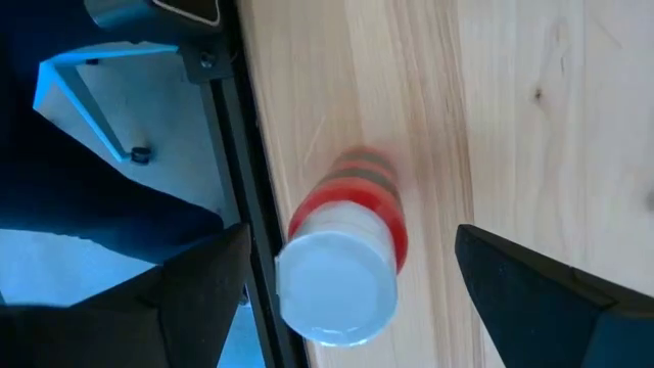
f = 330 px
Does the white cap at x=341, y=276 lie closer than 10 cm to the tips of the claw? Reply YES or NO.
YES

